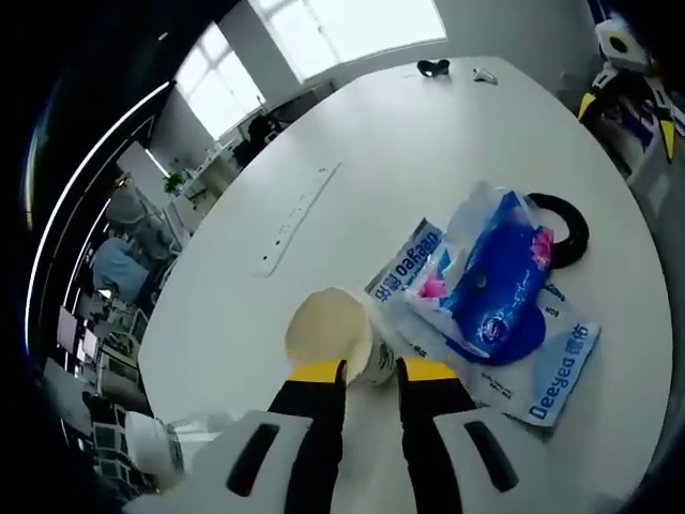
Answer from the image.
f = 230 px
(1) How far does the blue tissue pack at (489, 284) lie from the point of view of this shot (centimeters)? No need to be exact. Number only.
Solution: 17
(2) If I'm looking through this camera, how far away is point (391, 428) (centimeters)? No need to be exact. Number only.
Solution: 16
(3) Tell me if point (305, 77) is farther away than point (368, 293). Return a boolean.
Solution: True
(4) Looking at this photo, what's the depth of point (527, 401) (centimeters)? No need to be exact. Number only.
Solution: 12
